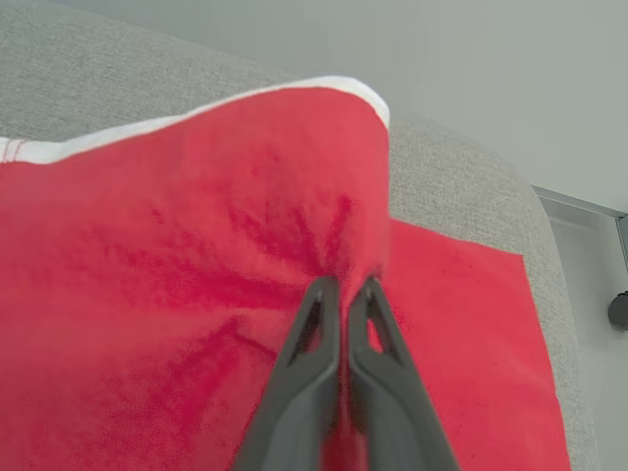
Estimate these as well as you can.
How far is it from the spot at pixel column 361, row 1 over to the spot at pixel column 623, row 41? In mm, please. Number only. 308
Let me check the distance from the spot at pixel column 406, row 49 to the spot at pixel column 424, row 103. In mm, please. Number only. 90
Is the distance from the camera to the spot at pixel column 623, row 41 greater than the distance to the spot at pixel column 424, row 103? True or false? false
